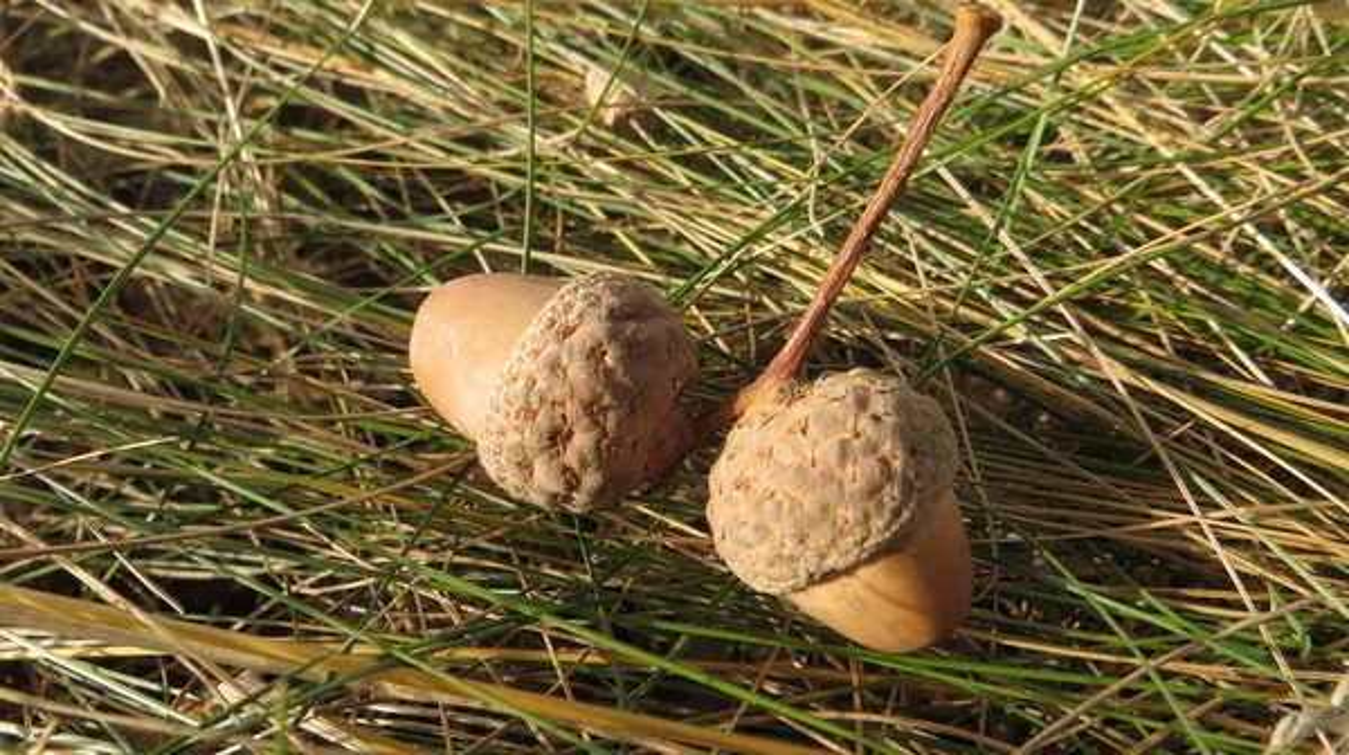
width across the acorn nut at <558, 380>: 1.8 cm
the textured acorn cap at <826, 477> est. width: 1.9 cm
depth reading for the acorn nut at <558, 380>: 14.5 cm
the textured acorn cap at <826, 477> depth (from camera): 13.9 cm
